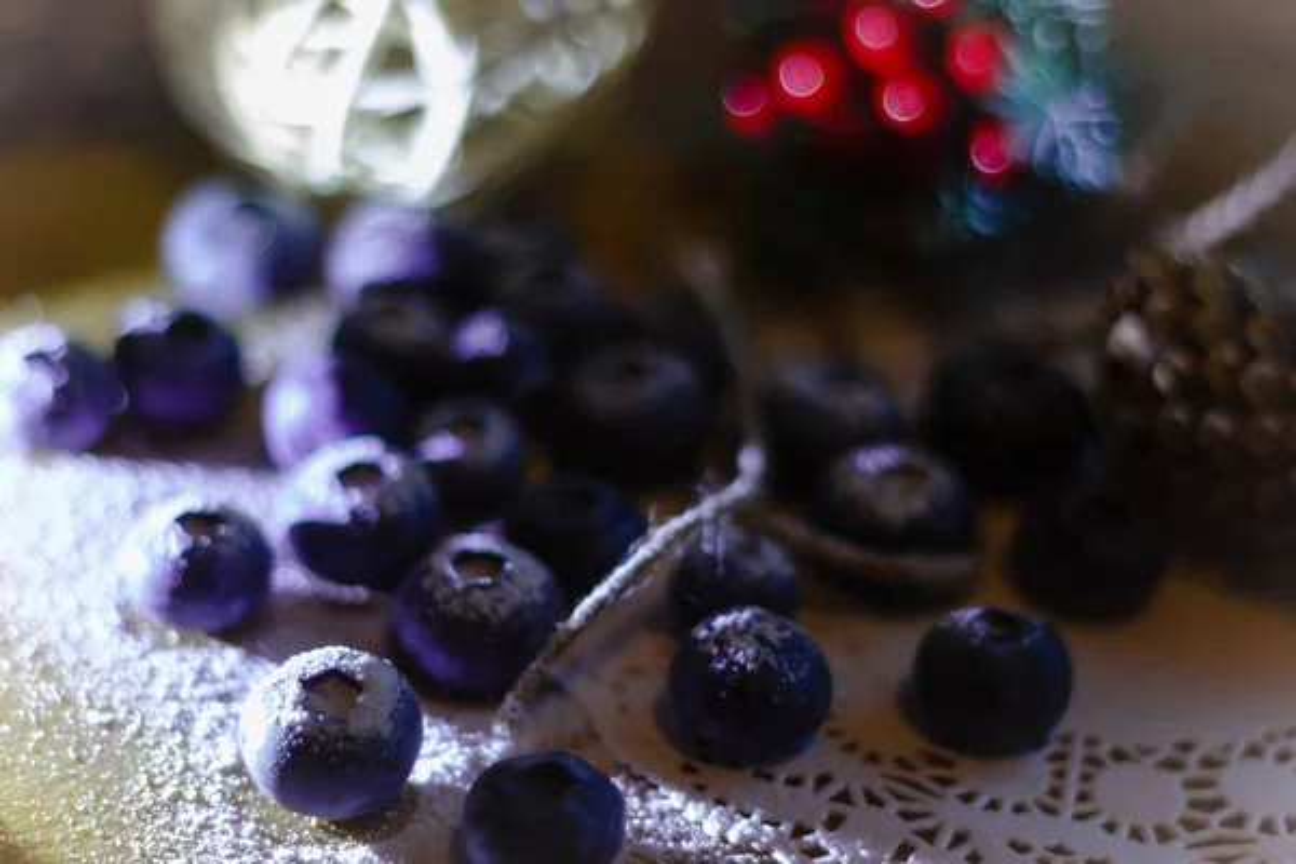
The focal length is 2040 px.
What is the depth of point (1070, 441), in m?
0.227
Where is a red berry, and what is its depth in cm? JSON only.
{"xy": [806, 78], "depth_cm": 25.0}
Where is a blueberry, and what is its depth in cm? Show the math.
Location: (331, 733)
Edges: (240, 746), (422, 722)
Span in the image = sqrt((422 - 240)^2 + (746 - 722)^2) = 184 px
Actual span ≈ 1.6 cm
Depth = focal length * actual span / span in the image = 2040 * 1.6 / 184 = 17.7 cm
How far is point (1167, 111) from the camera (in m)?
0.262
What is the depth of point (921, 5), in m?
0.245
